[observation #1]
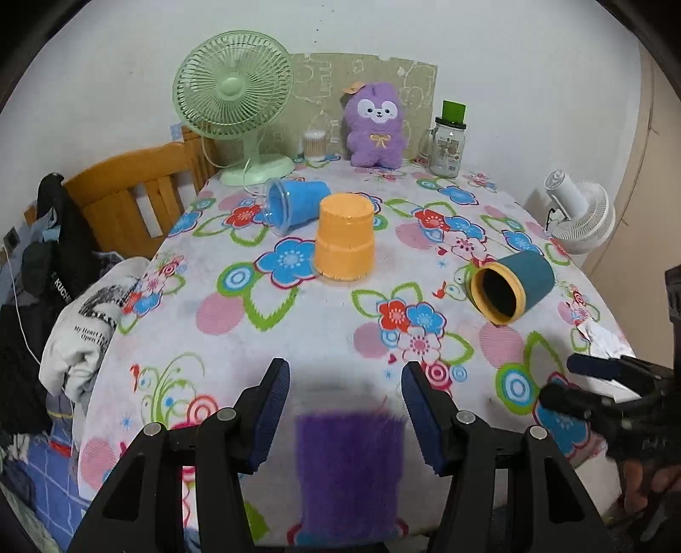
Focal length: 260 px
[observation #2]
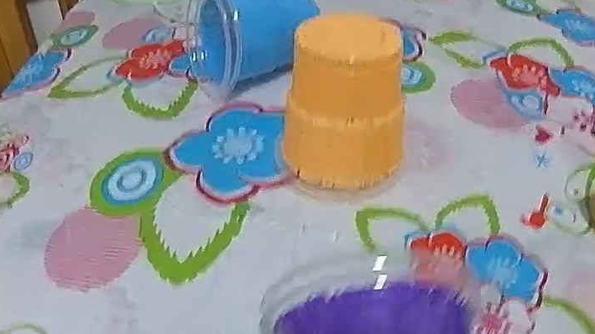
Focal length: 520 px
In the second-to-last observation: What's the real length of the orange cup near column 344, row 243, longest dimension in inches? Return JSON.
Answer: {"value_in": 3.6}
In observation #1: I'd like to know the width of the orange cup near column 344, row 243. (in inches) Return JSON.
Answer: {"value_in": 2.3}
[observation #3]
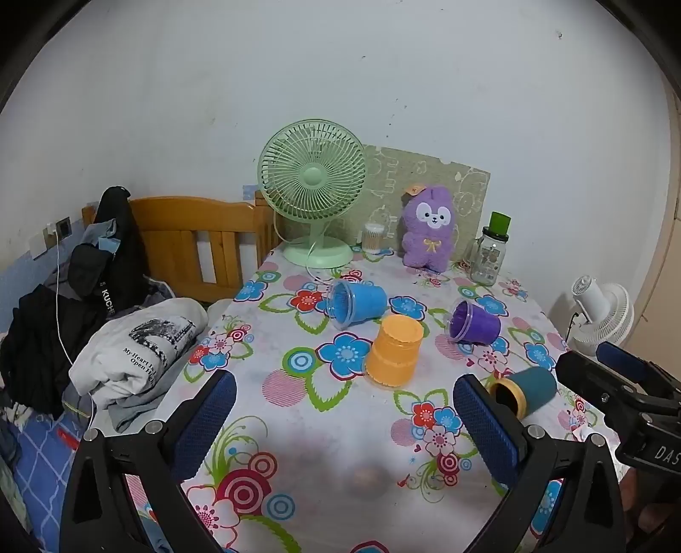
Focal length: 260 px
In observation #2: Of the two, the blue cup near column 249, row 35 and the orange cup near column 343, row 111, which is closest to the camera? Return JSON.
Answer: {"value": "orange cup"}
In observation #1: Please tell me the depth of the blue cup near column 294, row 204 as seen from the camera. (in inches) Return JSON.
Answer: {"value_in": 12.2}
